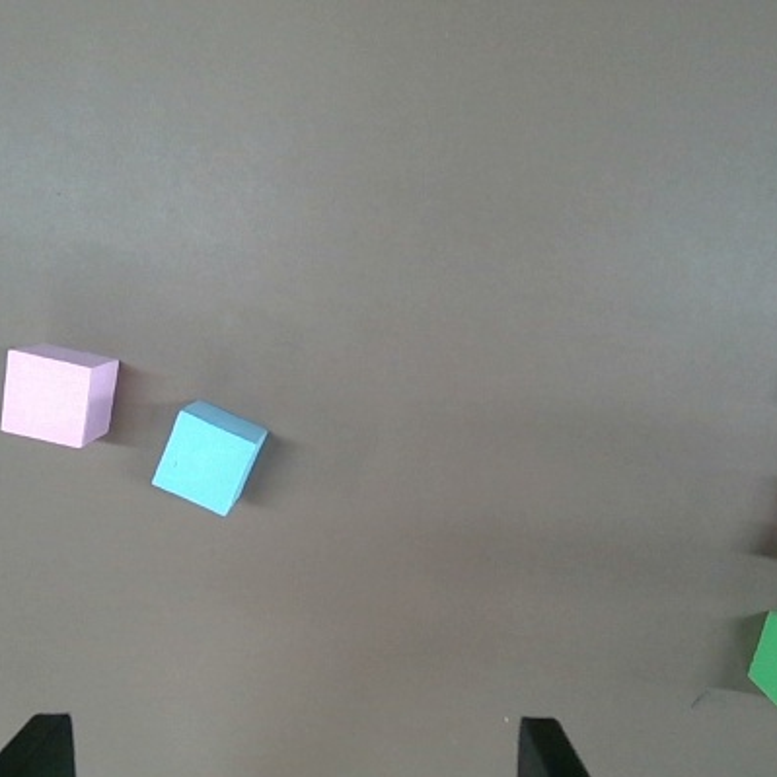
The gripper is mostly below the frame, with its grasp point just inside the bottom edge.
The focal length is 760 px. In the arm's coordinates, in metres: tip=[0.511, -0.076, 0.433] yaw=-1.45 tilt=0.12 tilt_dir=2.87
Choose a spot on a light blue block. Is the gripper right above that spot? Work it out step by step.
Light blue block: pixel (213, 443)
Going straight down, the gripper lands at: (354, 446)
Offset right in the picture ≈ -0.098 m
Offset up in the picture ≈ 0.013 m
Picture right, in the arm's axes = (cos(yaw), sin(yaw)) = (cos(-1.45), sin(-1.45)) = (0.121, -0.993)
Picture up, in the arm's axes = (-sin(yaw), cos(yaw)) = (0.993, 0.121)
Move = offset right * picture right + offset up * picture up = -0.098 * (0.121, -0.993) + 0.013 * (0.993, 0.121) = (0.001, 0.099) m
Target = tip + move = (0.511, -0.076) + (0.001, 0.099) = (0.512, 0.023) m
Distance to move = sqrt(0.001^2 + 0.099^2) = 0.099 m
Lined up (within 0.02 m)? 0.099 >= 0.02, so no
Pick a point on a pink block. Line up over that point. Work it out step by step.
Pink block: pixel (57, 388)
Going straight down, the gripper lands at: (354, 446)
Offset right in the picture ≈ -0.208 m
Offset up in the picture ≈ 0.054 m
Picture right, in the arm's axes = (cos(yaw), sin(yaw)) = (cos(-1.45), sin(-1.45)) = (0.121, -0.993)
Picture up, in the arm's axes = (-sin(yaw), cos(yaw)) = (0.993, 0.121)
Move = offset right * picture right + offset up * picture up = -0.208 * (0.121, -0.993) + 0.054 * (0.993, 0.121) = (0.028, 0.213) m
Target = tip + move = (0.511, -0.076) + (0.028, 0.213) = (0.539, 0.137) m
Distance to move = sqrt(0.028^2 + 0.213^2) = 0.215 m
Lined up before moving (within 0.02 m)? 0.215 >= 0.02, so no
